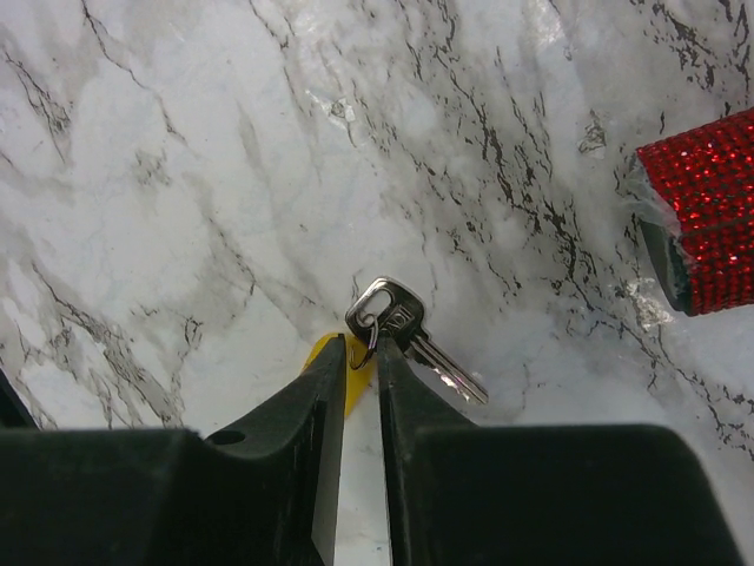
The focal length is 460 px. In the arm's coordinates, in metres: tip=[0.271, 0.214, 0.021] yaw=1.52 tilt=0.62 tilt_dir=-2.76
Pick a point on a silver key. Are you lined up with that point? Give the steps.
Silver key: pixel (402, 318)
Where the gripper would land, going straight down: (367, 338)
Error right in the image: about 0.012 m
Error up in the image: about 0.009 m
Image right, in the arm's axes = (cos(yaw), sin(yaw)) = (cos(1.52), sin(1.52)) = (0.051, 0.999)
Image up, in the arm's axes = (-sin(yaw), cos(yaw)) = (-0.999, 0.051)
Move = error right * image right + error up * image up = 0.012 * (0.051, 0.999) + 0.009 * (-0.999, 0.051) = (-0.008, 0.012) m
New position = tip + move = (0.271, 0.214) + (-0.008, 0.012) = (0.263, 0.226) m
Distance to move = sqrt((-0.008)^2 + 0.012^2) = 0.014 m
Lined up (within 0.02 m)? 0.014 < 0.02, so yes
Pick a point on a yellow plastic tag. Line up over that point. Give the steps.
Yellow plastic tag: pixel (357, 377)
Where the gripper would land, going straight down: (367, 338)
Error right in the image: about -0.004 m
Error up in the image: about -0.015 m
Image right, in the arm's axes = (cos(yaw), sin(yaw)) = (cos(1.52), sin(1.52)) = (0.051, 0.999)
Image up, in the arm's axes = (-sin(yaw), cos(yaw)) = (-0.999, 0.051)
Move = error right * image right + error up * image up = -0.004 * (0.051, 0.999) + (-0.015) * (-0.999, 0.051) = (0.015, -0.005) m
New position = tip + move = (0.271, 0.214) + (0.015, -0.005) = (0.286, 0.209) m
Distance to move = sqrt(0.015^2 + (-0.005)^2) = 0.016 m
Lined up before moving (within 0.02 m)? 0.016 < 0.02, so yes
